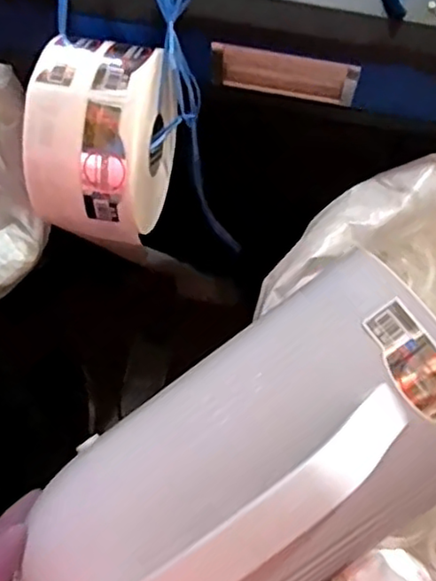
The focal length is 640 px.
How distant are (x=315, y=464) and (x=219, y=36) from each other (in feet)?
1.00

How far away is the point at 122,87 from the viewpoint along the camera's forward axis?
40.6 centimetres

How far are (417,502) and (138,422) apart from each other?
177 mm

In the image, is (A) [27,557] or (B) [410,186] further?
(B) [410,186]

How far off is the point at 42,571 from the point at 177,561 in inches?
4.77

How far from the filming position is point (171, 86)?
449 millimetres

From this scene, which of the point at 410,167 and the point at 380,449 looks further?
the point at 410,167

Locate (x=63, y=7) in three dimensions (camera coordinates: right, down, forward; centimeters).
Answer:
(-10.4, -19.2, 43.7)

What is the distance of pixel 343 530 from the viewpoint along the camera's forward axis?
0.35 metres

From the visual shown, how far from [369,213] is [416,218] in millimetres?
46

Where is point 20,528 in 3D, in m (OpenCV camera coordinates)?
(-0.120, 0.145, 0.398)

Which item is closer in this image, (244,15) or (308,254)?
(244,15)

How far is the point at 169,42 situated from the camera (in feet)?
1.43

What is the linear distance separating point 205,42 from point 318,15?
0.272 ft

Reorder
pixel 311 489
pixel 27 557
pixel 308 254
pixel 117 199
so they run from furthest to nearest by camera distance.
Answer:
pixel 308 254 → pixel 117 199 → pixel 27 557 → pixel 311 489

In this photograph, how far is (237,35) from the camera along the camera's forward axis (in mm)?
445

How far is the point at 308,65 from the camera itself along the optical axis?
45.0 cm

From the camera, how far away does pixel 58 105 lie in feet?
1.31

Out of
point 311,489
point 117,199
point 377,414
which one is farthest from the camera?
point 117,199

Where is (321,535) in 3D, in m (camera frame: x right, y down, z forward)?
(0.057, 0.136, 0.350)

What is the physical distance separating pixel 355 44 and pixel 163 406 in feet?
0.90

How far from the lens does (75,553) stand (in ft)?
1.23

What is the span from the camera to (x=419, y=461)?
1.129ft
